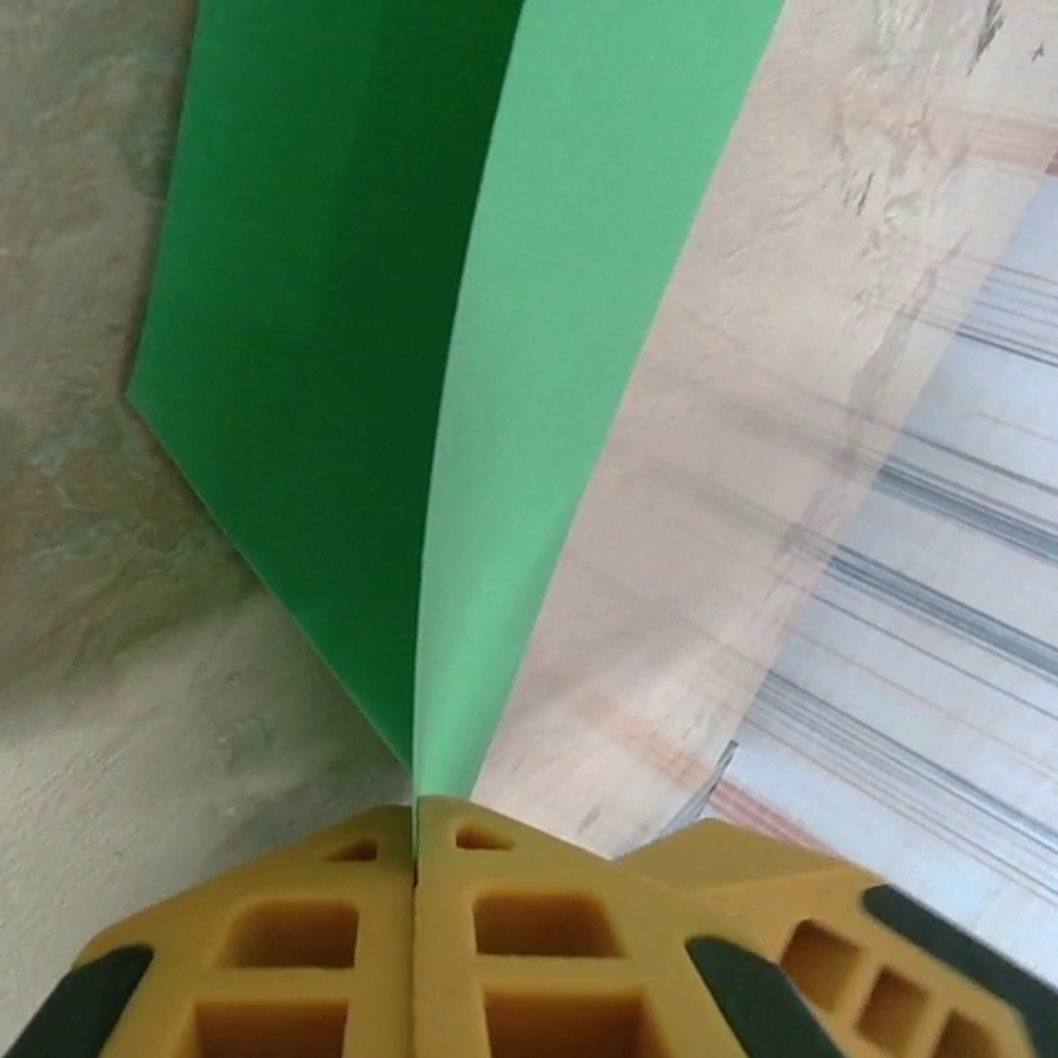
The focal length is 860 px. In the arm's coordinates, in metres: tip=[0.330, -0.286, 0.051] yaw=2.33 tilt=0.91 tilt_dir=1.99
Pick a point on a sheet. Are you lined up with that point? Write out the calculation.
Sheet: pixel (369, 375)
Going straight down, the gripper lands at: (205, 677)
Error right in the picture: about 0.008 m
Error up in the picture: about 0.050 m
Picture right, in the arm's axes = (cos(yaw), sin(yaw)) = (cos(2.33), sin(2.33)) = (-0.688, 0.725)
Picture up, in the arm's axes = (-sin(yaw), cos(yaw)) = (-0.725, -0.688)
Move = error right * picture right + error up * picture up = 0.008 * (-0.688, 0.725) + 0.050 * (-0.725, -0.688) = (-0.042, -0.029) m
Target = tip + move = (0.330, -0.286) + (-0.042, -0.029) = (0.288, -0.315) m
Distance to move = sqrt((-0.042)^2 + (-0.029)^2) = 0.051 m
Lined up (within 0.02 m)? 0.051 >= 0.02, so no
